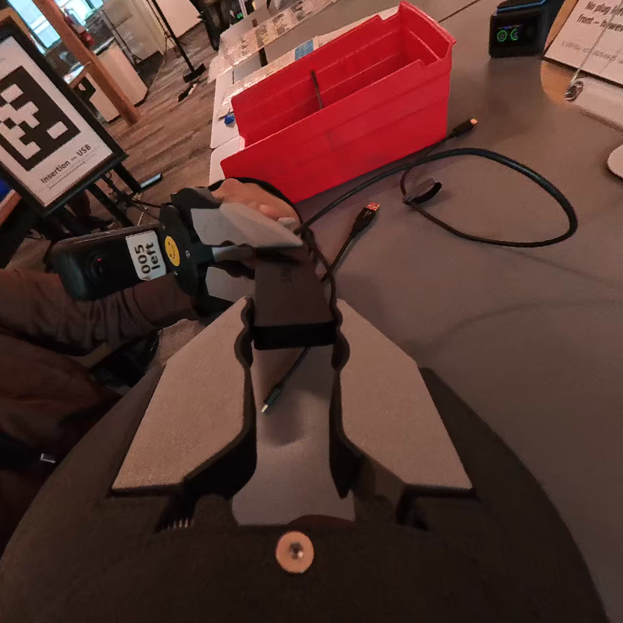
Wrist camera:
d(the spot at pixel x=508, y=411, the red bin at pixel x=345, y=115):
0.349 m
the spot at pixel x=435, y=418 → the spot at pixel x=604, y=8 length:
0.339 m
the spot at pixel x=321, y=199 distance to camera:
0.466 m
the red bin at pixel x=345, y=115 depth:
0.388 m
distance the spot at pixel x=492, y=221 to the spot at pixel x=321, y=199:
0.222 m
